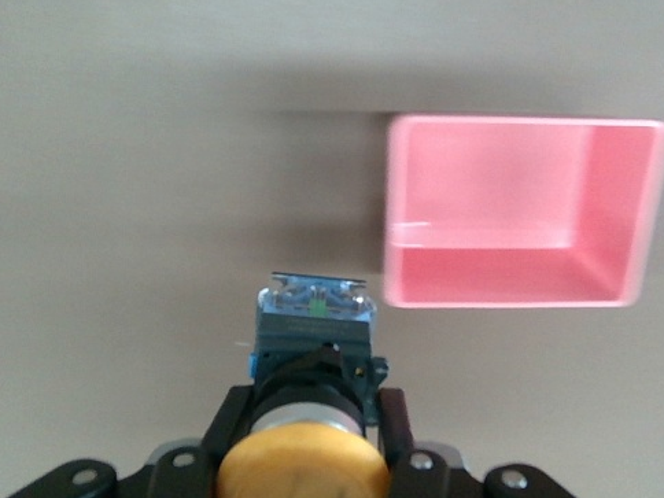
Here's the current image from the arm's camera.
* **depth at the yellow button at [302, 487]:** 11.6 cm
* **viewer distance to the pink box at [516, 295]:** 31.2 cm
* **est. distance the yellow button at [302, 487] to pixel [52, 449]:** 38.8 cm
